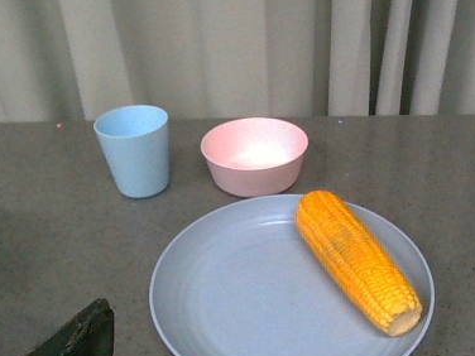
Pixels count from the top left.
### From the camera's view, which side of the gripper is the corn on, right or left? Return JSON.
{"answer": "right"}

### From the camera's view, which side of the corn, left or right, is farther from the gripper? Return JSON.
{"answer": "right"}

